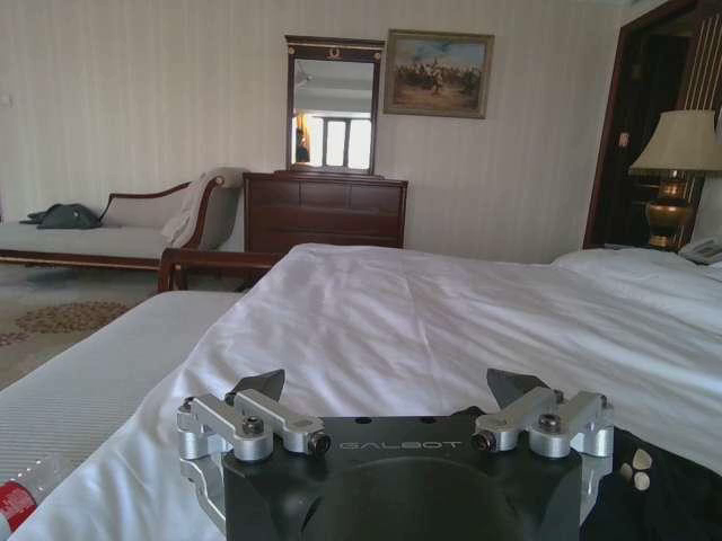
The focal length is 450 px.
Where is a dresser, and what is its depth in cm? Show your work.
Location: (295, 207)
Endpoints: (245, 211), (404, 209)
Size in the image = sqrt((404 - 245)^2 + (211 - 209)^2) = 159 px
Actual size ≈ 113.0 cm
Depth = focal length * actual size / size in the image = 450 * 113.0 / 159 = 319.8 cm
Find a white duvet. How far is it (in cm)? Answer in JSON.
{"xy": [377, 331], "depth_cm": 86.8}
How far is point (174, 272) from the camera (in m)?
1.739
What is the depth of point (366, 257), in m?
1.549
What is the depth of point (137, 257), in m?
2.948
